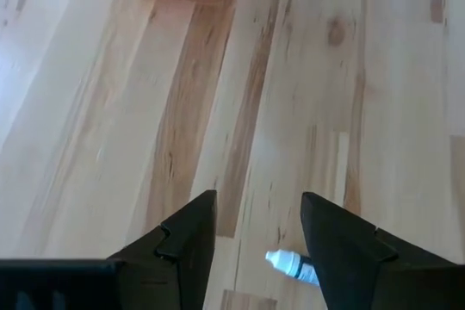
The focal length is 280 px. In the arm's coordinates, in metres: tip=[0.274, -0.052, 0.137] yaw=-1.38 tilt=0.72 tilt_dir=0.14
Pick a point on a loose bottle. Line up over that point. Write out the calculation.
Loose bottle: pixel (291, 264)
Where the gripper would land: (244, 238)
Error right in the image: about 0.036 m
Error up in the image: about -0.021 m
Image right, in the arm's axes = (cos(yaw), sin(yaw)) = (cos(-1.38), sin(-1.38)) = (0.190, -0.982)
Image up, in the arm's axes = (-sin(yaw), cos(yaw)) = (0.982, 0.190)
Move = error right * image right + error up * image up = 0.036 * (0.190, -0.982) + (-0.021) * (0.982, 0.190) = (-0.014, -0.039) m
Target = tip + move = (0.274, -0.052) + (-0.014, -0.039) = (0.260, -0.091) m
Length of the move = sqrt((-0.014)^2 + (-0.039)^2) = 0.041 m
Already lined up (within 0.02 m)? 0.041 >= 0.02, so no
